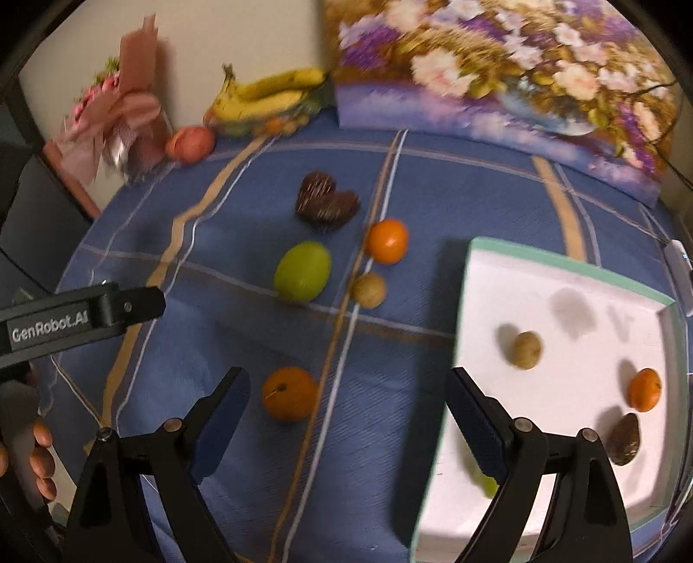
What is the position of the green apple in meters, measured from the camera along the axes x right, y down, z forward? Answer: (-0.030, -0.018, 0.186)
